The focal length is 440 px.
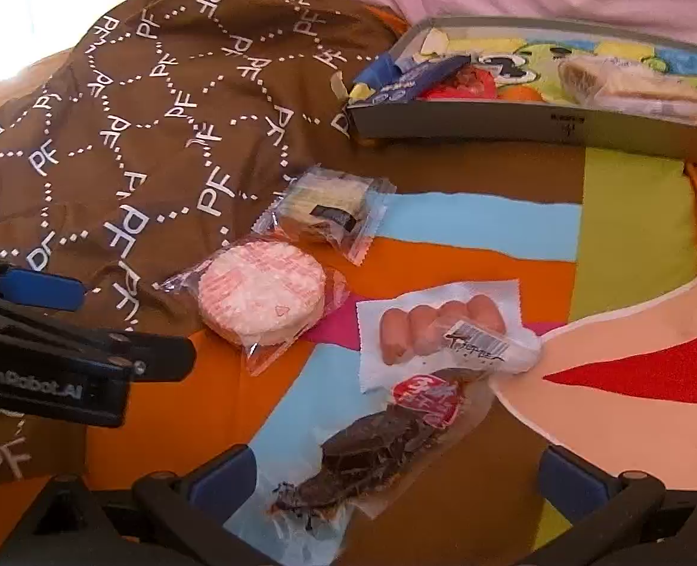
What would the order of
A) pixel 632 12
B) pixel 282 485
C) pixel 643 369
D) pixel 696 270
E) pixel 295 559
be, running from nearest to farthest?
pixel 295 559, pixel 282 485, pixel 643 369, pixel 696 270, pixel 632 12

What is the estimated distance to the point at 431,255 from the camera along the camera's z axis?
0.821 ft

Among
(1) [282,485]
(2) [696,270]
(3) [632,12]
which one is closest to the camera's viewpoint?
(1) [282,485]

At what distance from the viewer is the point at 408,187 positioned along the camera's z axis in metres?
0.295

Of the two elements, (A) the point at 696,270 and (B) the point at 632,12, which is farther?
(B) the point at 632,12

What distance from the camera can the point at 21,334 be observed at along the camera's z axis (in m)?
0.098

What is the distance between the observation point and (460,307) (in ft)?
0.724

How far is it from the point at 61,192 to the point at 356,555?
350 mm

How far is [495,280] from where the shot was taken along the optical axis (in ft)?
0.762

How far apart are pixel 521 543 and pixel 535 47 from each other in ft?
1.589

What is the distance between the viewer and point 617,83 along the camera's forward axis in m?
0.239

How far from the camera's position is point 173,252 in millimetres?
269

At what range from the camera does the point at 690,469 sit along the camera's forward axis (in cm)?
12.4

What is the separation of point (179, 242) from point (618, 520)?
0.911 ft

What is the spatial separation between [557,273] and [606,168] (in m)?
0.094

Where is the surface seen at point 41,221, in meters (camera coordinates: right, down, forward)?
(-0.227, -0.053, 0.268)

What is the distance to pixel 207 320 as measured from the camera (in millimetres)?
226

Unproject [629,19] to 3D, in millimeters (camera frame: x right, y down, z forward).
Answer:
(301, -317, 362)

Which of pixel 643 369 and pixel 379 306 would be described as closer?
pixel 643 369

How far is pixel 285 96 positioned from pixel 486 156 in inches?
6.67

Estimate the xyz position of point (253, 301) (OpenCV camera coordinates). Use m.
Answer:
(-0.049, 0.009, 0.222)

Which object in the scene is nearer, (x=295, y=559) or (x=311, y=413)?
(x=295, y=559)

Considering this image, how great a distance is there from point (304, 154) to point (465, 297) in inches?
6.99
